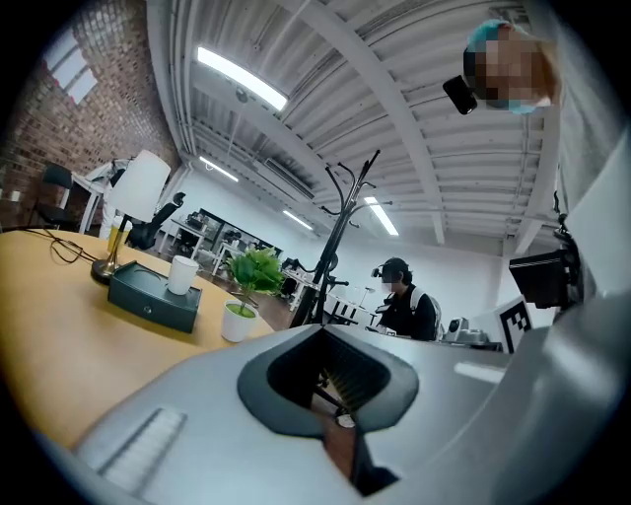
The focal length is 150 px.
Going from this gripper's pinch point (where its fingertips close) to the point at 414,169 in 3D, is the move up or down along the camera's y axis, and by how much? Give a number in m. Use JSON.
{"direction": "up", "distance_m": 1.278}

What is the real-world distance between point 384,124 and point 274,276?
2.172 meters

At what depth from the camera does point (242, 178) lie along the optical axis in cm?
453.5

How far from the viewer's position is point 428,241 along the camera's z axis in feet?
10.362

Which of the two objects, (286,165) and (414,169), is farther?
(286,165)

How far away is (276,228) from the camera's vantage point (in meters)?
5.336

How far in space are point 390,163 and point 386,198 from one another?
3.266 ft

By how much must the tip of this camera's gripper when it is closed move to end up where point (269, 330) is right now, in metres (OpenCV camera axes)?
(-0.221, 0.290, 0.457)

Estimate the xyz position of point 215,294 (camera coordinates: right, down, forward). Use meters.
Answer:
(-0.503, 0.216, 0.618)

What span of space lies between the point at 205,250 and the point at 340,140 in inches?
215.49

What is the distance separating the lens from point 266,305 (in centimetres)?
302.5

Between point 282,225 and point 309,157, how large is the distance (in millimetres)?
3296

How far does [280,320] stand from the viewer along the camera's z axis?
2.562m

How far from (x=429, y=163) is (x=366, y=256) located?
2934 mm

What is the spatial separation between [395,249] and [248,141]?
14.447ft

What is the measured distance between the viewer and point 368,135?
173.3 cm

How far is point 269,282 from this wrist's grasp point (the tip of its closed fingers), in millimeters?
321

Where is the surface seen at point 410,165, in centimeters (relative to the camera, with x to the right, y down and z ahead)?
(135.4, -126.7, 186.1)

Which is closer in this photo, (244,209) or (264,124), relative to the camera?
(264,124)

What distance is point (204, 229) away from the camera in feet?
10.885

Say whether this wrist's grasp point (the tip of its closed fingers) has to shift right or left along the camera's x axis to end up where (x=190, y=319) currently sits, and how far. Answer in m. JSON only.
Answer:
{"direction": "left", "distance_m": 0.345}

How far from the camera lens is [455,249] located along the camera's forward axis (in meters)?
2.664

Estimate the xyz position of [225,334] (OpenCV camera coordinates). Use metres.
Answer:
(-0.289, 0.260, 0.375)

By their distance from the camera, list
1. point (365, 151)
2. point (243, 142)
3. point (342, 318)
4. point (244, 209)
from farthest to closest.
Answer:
1. point (244, 209)
2. point (243, 142)
3. point (365, 151)
4. point (342, 318)

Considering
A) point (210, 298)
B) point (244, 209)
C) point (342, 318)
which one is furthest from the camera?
point (244, 209)

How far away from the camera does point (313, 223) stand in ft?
16.664

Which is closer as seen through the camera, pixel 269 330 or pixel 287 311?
pixel 269 330
